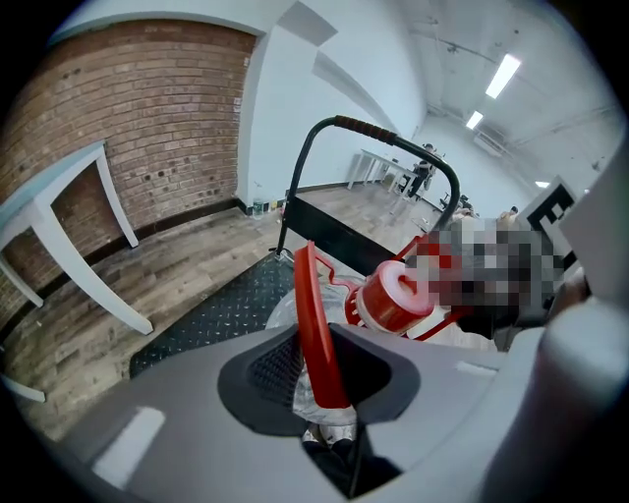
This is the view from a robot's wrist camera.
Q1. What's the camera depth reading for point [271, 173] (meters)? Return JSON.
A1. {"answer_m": 1.12}

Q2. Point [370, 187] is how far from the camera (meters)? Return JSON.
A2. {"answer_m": 3.15}

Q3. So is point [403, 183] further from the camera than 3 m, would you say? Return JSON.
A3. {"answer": true}

